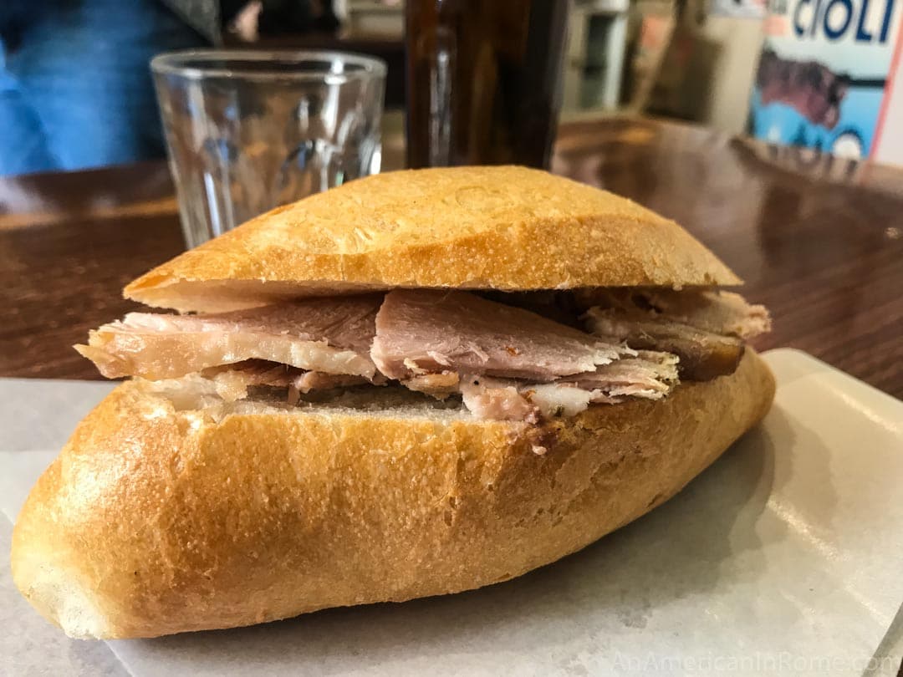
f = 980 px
Compute the depth of the empty glass @ x=264, y=129 in camera coordinates. Give it in mm. A rough figure will do. 374
From where this photo was taken, how far away is the meat slice @ x=240, y=338? Give it in mm. A rough figure will do. 215
Distance, the top half of bread roll @ x=436, y=243 to the bottom half of bread roll @ x=342, y=502? Give it in mm. A rough figure will do. 59
